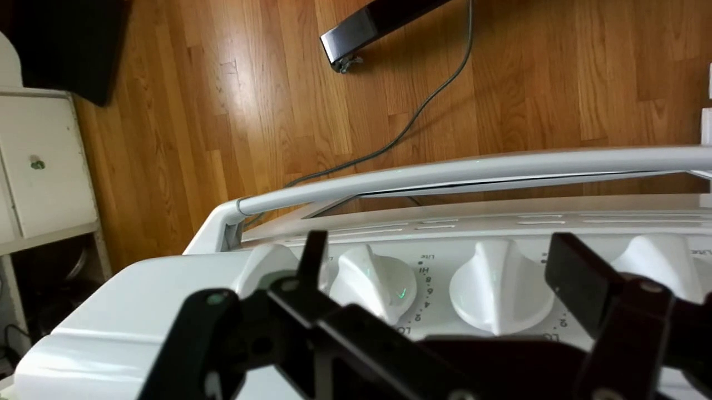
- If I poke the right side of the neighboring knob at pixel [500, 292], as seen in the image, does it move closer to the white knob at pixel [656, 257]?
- No.
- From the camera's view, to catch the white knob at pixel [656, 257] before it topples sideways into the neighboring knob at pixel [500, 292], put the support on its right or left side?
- Left.
